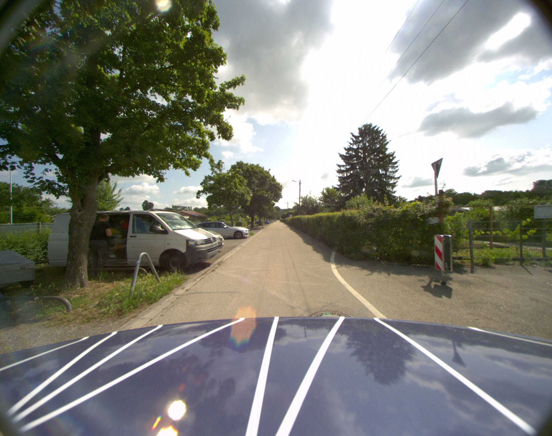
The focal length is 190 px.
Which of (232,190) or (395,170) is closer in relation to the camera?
(232,190)

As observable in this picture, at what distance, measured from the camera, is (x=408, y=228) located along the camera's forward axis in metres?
5.94

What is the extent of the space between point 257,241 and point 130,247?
9.05 metres

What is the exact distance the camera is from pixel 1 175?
3.51 metres

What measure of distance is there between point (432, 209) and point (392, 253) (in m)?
1.80

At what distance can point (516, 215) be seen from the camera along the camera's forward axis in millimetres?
9797

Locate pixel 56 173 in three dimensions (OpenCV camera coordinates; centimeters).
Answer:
(-429, -91, 378)

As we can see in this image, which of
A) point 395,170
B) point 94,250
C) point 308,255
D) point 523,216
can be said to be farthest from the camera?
point 395,170

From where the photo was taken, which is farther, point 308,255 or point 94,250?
point 308,255

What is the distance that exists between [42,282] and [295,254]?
8.10 meters

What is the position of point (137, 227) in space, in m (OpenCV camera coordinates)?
(-4.31, 0.23, 5.99)

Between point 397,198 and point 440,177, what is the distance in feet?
98.3

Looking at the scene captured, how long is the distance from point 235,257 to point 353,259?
483cm

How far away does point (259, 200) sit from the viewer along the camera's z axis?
28608 mm

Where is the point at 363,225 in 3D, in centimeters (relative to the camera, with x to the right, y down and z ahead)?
(307, 21, 687)

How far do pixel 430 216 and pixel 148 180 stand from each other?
7606 mm

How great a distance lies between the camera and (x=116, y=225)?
7117mm

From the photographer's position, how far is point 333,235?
9.54 meters

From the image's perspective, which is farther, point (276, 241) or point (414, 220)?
point (276, 241)

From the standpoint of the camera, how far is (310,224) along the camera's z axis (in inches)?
611

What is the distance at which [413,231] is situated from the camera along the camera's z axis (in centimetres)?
592

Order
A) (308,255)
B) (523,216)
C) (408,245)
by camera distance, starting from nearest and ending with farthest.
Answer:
(408,245) < (308,255) < (523,216)

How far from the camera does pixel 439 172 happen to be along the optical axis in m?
5.48
